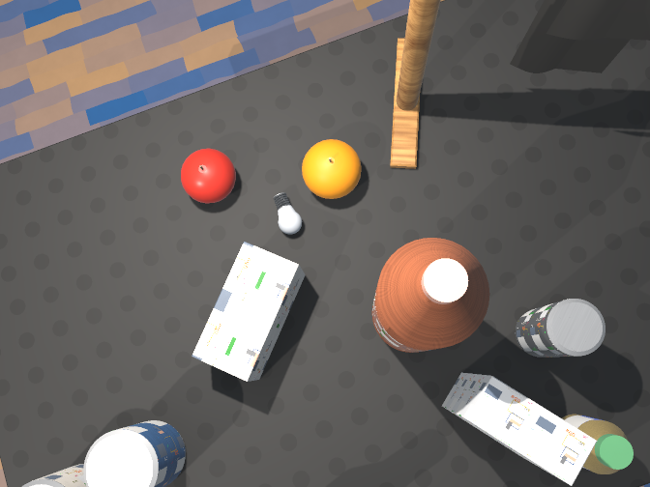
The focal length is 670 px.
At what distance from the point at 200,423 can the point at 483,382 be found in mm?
330

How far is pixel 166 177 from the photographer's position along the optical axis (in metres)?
0.800

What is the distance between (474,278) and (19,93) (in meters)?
1.470

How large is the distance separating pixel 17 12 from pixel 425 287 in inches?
62.88

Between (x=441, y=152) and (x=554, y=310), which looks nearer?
(x=554, y=310)

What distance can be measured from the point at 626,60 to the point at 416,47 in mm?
320

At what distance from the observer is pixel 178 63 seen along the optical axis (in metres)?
1.614

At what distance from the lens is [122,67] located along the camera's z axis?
162.0 centimetres

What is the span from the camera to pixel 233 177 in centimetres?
75.8

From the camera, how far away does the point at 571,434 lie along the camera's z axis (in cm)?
55.7

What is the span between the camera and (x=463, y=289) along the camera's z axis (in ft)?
1.472

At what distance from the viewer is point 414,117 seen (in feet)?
2.573

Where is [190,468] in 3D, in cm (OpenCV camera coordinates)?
(-15.0, 25.1, 73.9)

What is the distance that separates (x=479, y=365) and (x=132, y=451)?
1.237ft

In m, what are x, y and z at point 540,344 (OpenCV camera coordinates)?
(0.211, 0.099, 0.658)

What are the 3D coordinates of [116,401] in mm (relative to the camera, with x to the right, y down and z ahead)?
(-238, 181, 756)

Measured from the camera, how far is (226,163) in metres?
0.750

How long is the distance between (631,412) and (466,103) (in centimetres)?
39.1

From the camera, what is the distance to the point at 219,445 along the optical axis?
741mm
